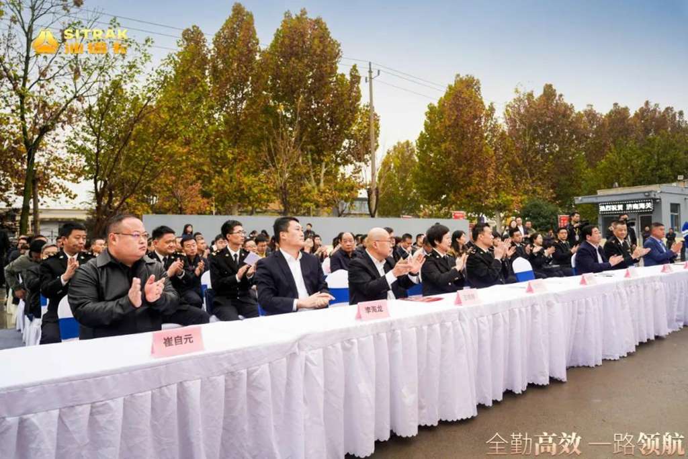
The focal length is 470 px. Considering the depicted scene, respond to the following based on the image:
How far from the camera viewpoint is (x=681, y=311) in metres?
5.64

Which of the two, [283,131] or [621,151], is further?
[621,151]

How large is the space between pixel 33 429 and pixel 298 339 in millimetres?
1066

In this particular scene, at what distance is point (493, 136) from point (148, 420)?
27647mm

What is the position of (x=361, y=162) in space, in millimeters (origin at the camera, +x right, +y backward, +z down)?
(804, -21891, -3151)

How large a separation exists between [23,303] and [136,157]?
8127 mm

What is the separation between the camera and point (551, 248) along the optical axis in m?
7.56

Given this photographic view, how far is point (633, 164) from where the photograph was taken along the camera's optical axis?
2786 cm

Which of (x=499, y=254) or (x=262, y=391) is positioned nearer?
(x=262, y=391)

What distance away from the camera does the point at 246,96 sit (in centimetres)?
2212

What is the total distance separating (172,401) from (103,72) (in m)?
11.8

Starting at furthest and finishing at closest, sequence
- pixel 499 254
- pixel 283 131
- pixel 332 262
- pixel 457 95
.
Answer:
1. pixel 457 95
2. pixel 283 131
3. pixel 332 262
4. pixel 499 254

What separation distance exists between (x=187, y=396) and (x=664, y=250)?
698 centimetres

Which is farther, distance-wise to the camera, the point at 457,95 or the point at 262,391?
the point at 457,95

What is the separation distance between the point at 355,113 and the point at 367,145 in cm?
189

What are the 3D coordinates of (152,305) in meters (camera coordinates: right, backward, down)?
(-1.07, -2.61, 0.42)

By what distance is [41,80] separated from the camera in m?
10.9

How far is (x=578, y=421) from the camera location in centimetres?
298

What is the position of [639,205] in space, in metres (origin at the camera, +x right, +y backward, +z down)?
(13.71, -21.67, -1.09)

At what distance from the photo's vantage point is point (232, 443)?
80.7 inches

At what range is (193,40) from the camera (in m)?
22.7

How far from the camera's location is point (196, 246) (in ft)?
18.2

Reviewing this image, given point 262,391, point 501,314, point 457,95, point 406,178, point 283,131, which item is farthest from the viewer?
point 406,178
